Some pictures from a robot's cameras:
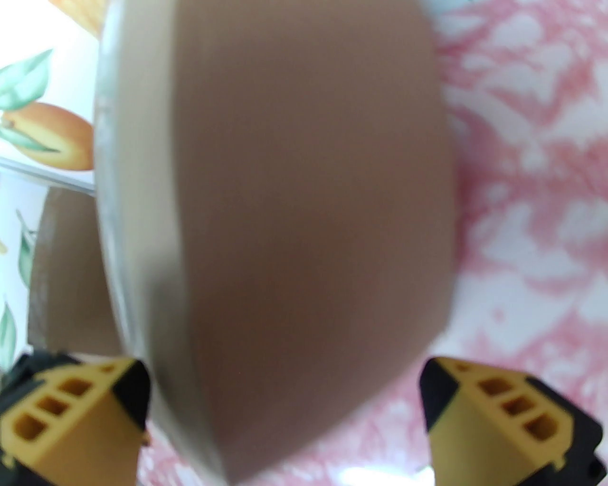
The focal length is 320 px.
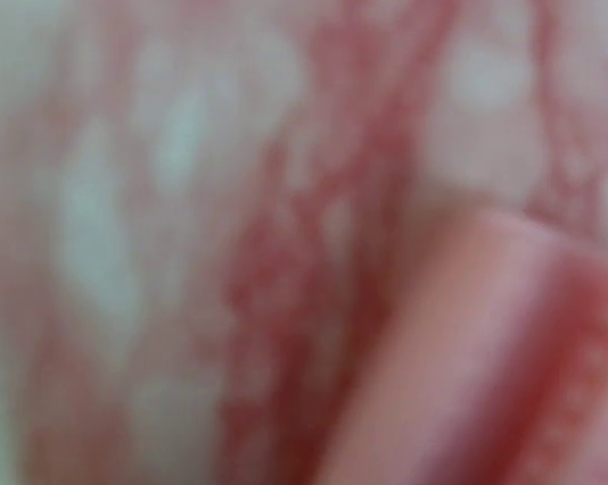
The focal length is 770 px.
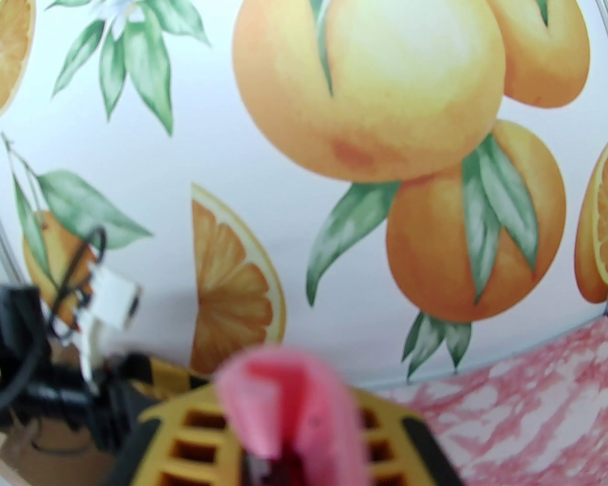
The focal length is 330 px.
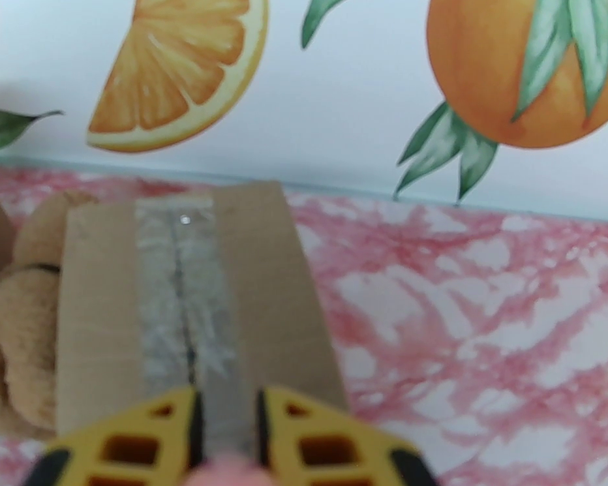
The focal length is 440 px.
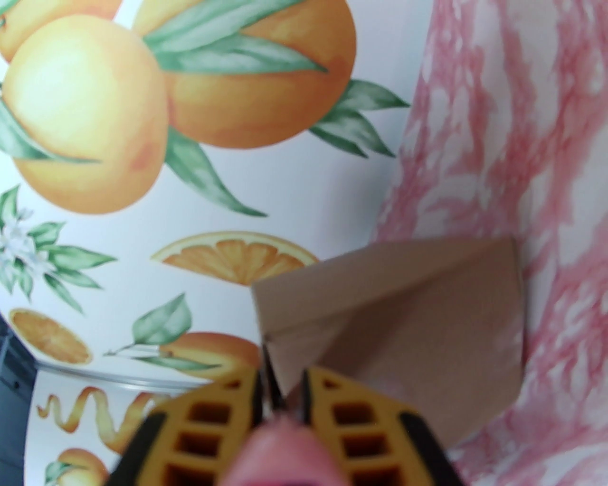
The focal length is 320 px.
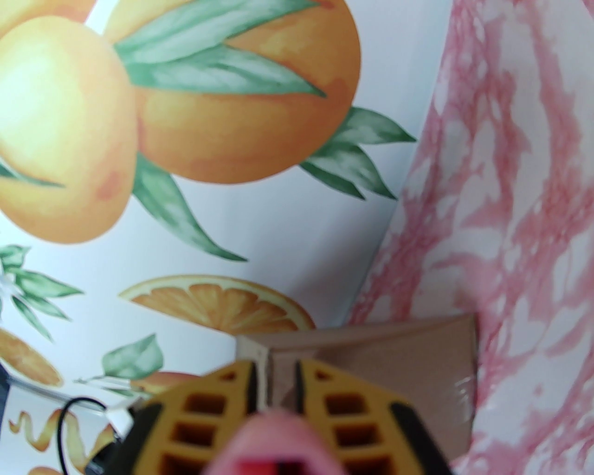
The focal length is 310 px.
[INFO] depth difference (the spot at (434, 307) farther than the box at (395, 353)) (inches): 3.6
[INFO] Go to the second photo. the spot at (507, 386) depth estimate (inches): 2.8
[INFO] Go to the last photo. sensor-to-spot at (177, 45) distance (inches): 9.8
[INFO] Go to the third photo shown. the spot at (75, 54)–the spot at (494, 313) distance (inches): 28.2
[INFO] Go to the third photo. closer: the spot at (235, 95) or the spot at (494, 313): spot at (235, 95)
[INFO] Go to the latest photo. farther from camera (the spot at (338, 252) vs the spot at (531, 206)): spot at (338, 252)
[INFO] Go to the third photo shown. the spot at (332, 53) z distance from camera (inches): 11.6
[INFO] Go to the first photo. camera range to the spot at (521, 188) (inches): 6.2
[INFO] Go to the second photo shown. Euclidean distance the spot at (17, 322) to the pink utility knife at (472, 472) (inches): 2.1
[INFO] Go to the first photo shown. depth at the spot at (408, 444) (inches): 6.7
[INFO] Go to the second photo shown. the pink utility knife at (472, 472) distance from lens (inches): 2.9
